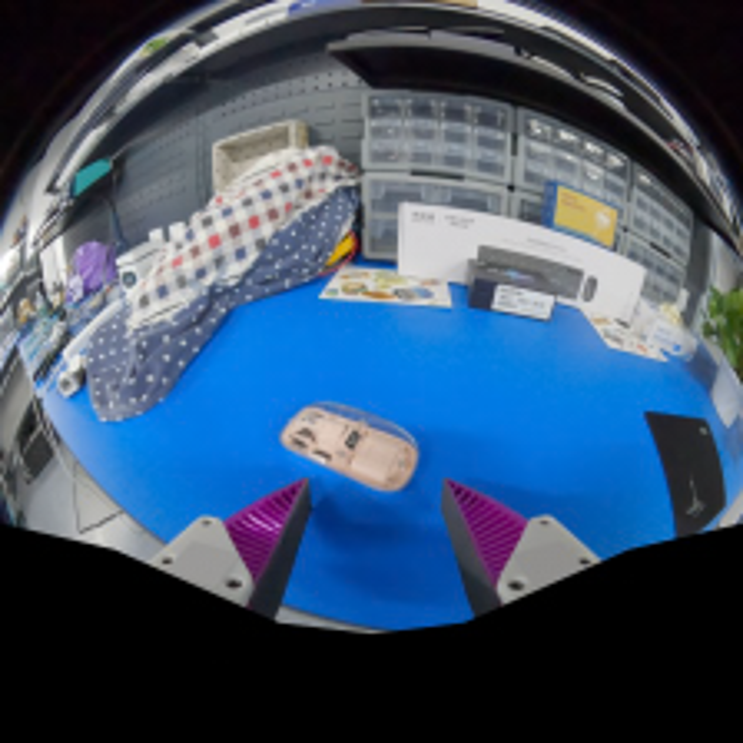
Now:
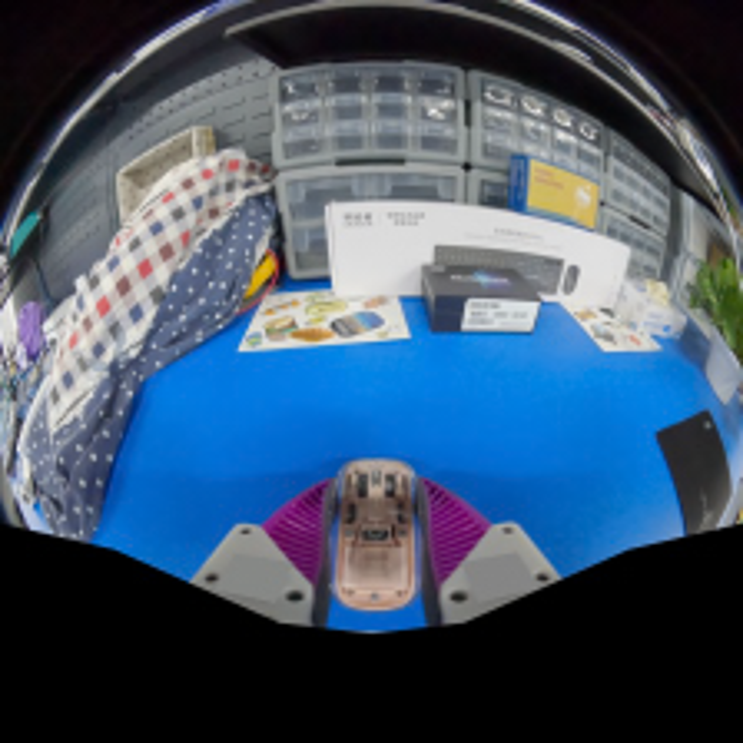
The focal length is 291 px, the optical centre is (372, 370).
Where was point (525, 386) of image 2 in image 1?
[533, 351]
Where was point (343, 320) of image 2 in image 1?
[403, 289]
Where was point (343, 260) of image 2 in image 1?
[408, 247]
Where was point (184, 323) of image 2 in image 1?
[277, 270]
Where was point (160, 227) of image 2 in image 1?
[269, 194]
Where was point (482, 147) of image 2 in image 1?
[524, 173]
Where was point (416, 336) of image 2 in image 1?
[456, 308]
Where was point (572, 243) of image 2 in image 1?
[591, 258]
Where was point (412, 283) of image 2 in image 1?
[459, 272]
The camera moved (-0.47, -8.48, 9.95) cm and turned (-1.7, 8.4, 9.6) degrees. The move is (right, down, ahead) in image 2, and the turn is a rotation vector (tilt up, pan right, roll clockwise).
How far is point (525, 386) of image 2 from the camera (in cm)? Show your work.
In image 1: (533, 351)
Lens distortion: too large to triangulate
Depth by eye ≈ 27.4 cm
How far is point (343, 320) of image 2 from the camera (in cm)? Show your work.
In image 1: (403, 289)
Lens distortion: small
Without the rotation = (403, 289) rotated by (1.7, -8.4, -9.6) degrees = (346, 279)
Parallax in y = 279 - 320 = -41 px
Pixels from centre = 279 - 370 = -91 px
Depth = (focal length × move down - pixels from centre × move ahead) / parallax = (291 × (-8.48) - (-91) × 9.95) / (-41) = (-2467.68 - (-905.45)) / (-41) = -1562.23 / (-41) = 38.1 cm
